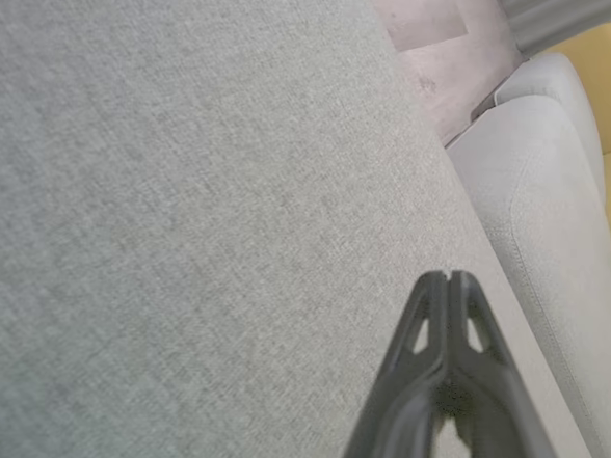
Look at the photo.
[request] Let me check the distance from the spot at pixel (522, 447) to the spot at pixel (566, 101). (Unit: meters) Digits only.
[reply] 1.89
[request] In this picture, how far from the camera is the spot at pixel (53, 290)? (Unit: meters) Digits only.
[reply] 0.14
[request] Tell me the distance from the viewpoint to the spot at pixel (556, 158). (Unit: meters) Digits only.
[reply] 0.94
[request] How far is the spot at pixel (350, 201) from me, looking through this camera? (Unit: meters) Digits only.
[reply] 0.24
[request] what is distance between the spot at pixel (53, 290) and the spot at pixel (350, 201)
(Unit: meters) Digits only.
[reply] 0.13
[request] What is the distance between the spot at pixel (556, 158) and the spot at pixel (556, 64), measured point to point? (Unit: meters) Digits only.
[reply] 1.33
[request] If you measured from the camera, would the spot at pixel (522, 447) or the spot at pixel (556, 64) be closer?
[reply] spot at pixel (522, 447)
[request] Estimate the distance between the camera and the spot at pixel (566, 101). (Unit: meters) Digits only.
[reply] 1.65
